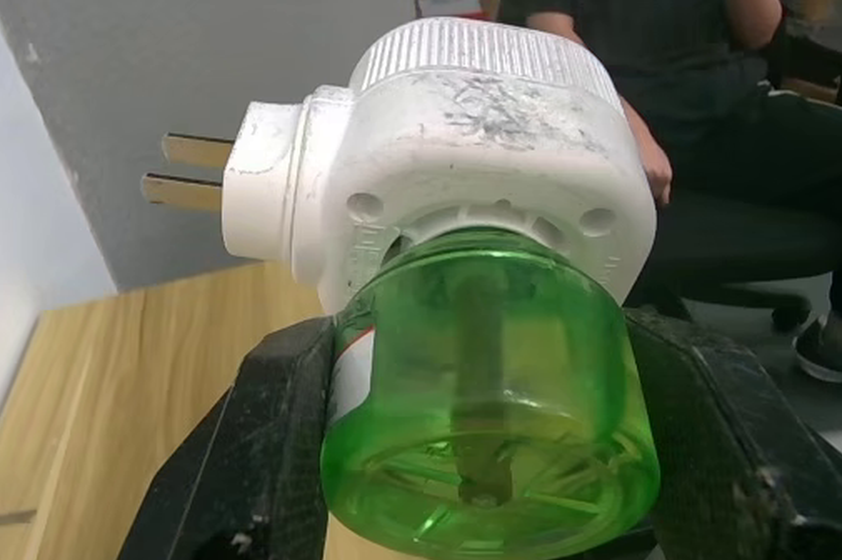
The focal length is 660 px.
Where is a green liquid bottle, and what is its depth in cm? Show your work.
Pixel: (487, 440)
Edge pixels: (330, 395), (641, 395)
Span in the image = 641 - 330 = 311 px
True span ≈ 3.6 cm
Distance from the camera = focal length * true span / span in the image = 660 * 3.6 / 311 = 7.6 cm
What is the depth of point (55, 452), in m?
0.40
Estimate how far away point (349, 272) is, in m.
0.10
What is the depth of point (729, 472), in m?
0.06
